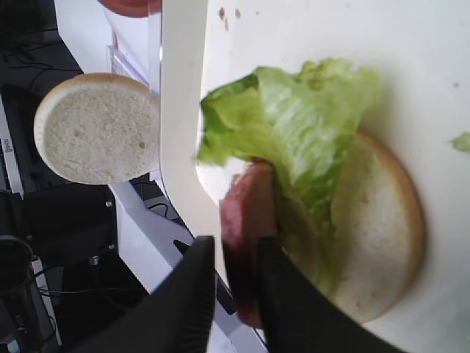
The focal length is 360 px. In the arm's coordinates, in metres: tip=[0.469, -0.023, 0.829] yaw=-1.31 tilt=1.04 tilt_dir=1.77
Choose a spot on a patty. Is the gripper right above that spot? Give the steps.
Patty: at (246, 213)
Where the gripper would land: (236, 264)
Offset right in the image ≈ 0.004 m
Offset up in the image ≈ 0.021 m
Image right, in the arm's axes = (cos(yaw), sin(yaw)) = (cos(-1.31), sin(-1.31)) = (0.258, -0.966)
Image up, in the arm's axes = (-sin(yaw), cos(yaw)) = (0.966, 0.258)
Move = offset right · image right + offset up · image up = 0.004 · (0.258, -0.966) + 0.021 · (0.966, 0.258) = (0.021, 0.002) m
New position = tip + move = (0.469, -0.023) + (0.021, 0.002) = (0.490, -0.021) m
Length of the move = √(0.021² + 0.002²) = 0.021 m
Lined up (within 0.02 m)? 0.021 ≥ 0.02, so no
